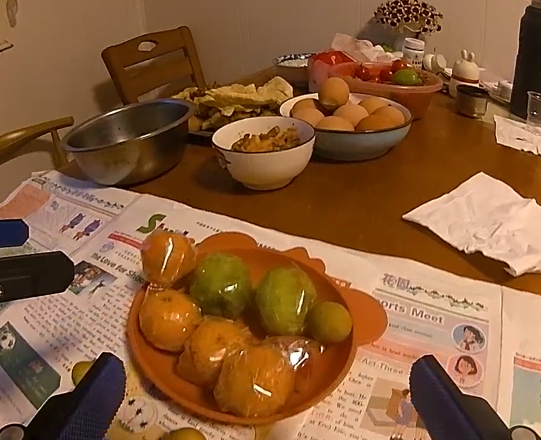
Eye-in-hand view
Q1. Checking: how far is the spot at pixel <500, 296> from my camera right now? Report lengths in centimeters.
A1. Roughly 25.3 cm

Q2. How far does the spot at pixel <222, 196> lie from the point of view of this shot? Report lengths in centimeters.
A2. Roughly 40.6 cm

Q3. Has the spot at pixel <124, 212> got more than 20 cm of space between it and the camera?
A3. Yes

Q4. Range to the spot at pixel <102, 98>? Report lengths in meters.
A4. Roughly 1.224 m

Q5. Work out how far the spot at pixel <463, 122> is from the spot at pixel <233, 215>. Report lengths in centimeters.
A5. Roughly 48.5 cm

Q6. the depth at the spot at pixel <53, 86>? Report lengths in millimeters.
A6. Roughly 1020 mm

